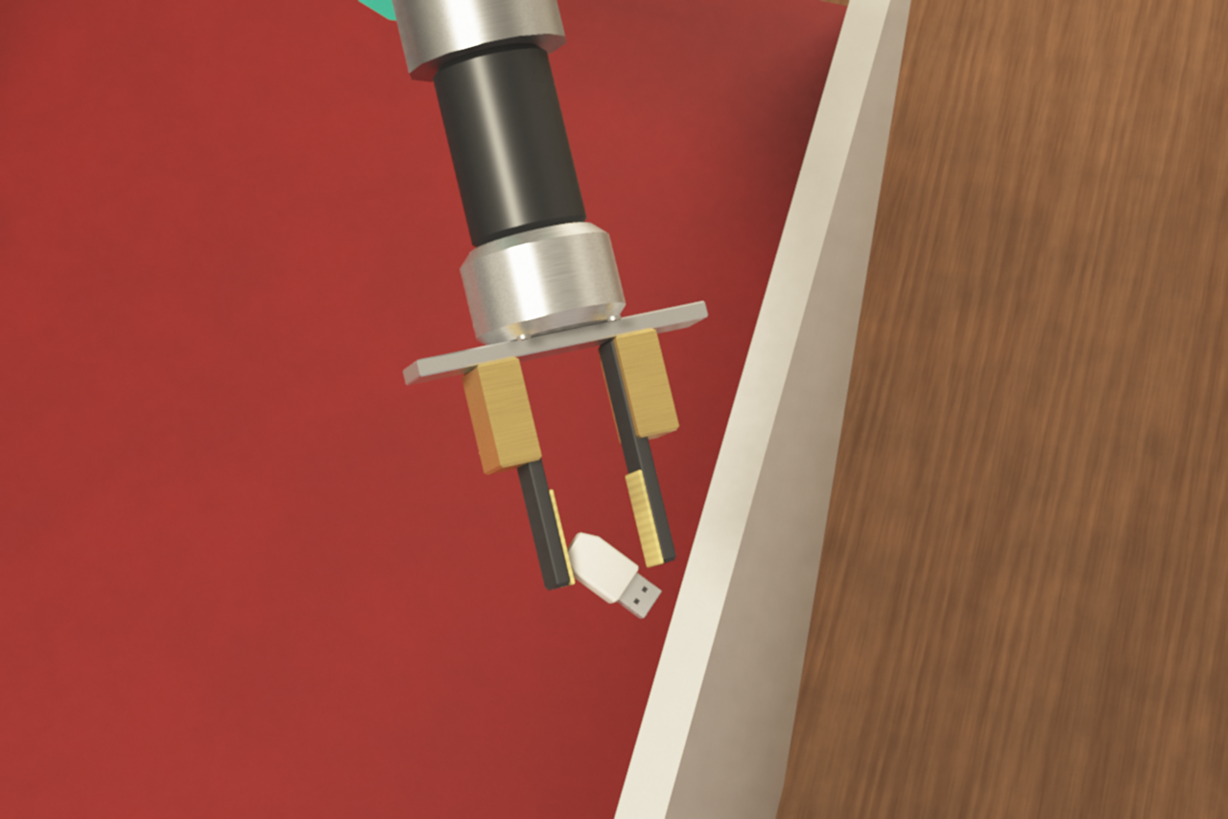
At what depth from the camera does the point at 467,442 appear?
155.4cm

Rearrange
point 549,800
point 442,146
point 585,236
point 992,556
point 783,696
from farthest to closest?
point 992,556 > point 783,696 > point 442,146 > point 549,800 > point 585,236

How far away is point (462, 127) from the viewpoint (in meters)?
1.080

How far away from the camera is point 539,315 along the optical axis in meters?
1.063

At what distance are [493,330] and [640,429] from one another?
6.3 centimetres

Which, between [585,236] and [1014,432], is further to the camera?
[1014,432]

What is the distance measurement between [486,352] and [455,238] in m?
0.573

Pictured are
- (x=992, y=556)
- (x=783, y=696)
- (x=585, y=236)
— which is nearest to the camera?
(x=585, y=236)

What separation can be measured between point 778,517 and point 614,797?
0.724 ft

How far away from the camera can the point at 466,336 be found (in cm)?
159.7

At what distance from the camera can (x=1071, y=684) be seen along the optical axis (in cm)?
254.0

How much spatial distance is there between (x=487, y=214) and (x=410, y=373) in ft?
0.207

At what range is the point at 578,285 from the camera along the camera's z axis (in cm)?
106.6

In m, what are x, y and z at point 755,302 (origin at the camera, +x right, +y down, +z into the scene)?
(0.076, -0.057, 1.618)

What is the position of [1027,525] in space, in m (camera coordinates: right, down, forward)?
(0.360, 0.101, 2.638)

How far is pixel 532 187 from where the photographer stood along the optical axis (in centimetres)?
107.3

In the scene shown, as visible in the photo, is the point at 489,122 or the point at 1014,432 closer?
the point at 489,122

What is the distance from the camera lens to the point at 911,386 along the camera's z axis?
107.37 inches

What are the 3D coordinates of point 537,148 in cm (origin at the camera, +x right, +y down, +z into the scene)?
(-2.7, -9.3, 107.6)

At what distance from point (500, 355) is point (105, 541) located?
1.620ft

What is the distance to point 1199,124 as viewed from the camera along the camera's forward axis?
2.937 meters

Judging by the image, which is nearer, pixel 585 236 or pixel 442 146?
pixel 585 236

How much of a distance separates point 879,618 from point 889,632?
0.054 ft
